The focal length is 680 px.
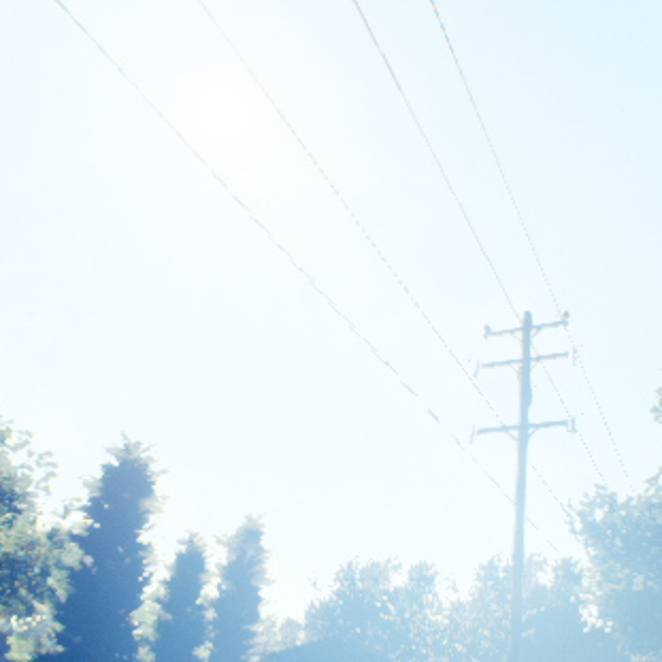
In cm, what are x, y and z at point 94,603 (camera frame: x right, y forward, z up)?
(-1113, 3271, -1328)

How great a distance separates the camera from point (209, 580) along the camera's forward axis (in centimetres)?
5416

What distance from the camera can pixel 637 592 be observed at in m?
31.4

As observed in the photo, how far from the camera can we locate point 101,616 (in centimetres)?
3254

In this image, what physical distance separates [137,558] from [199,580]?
22.1m

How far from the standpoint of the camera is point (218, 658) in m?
74.1

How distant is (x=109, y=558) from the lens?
34002 millimetres

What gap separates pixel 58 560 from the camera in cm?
7343

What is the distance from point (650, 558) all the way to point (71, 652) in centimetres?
2713

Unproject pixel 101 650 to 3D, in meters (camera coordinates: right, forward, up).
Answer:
(-10.88, 32.25, -15.48)

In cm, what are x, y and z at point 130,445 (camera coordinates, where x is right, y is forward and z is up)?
(-1038, 3783, -655)

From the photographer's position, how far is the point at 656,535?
91.0 ft

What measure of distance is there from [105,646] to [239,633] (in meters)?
46.3

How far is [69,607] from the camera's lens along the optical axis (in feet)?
109

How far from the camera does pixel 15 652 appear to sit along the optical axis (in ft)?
105
